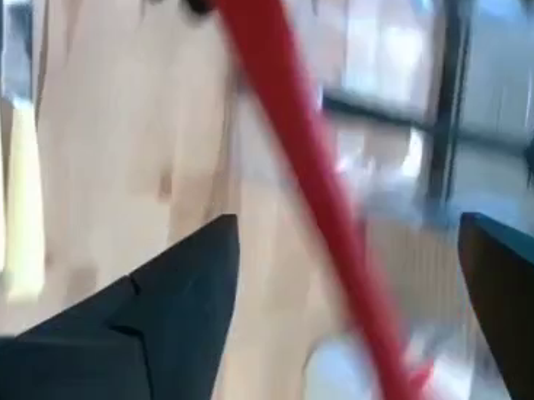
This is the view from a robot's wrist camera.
The three-part move needed to put the fingertips on the red handle at [304, 162] is 0.014 m left, 0.006 m up and 0.032 m forward.
